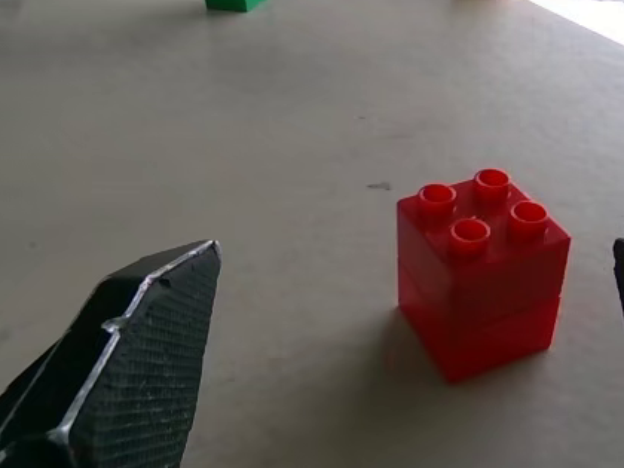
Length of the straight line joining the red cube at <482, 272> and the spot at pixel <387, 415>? 1.6 in
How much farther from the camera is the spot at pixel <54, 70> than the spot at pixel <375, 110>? 2.8 in
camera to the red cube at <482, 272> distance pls 4.9 in
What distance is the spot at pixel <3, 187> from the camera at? 9.3 in
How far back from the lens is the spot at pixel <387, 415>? 5.5 in
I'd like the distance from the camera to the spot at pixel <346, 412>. 5.6 in
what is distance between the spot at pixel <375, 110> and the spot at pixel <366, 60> 2.3 in
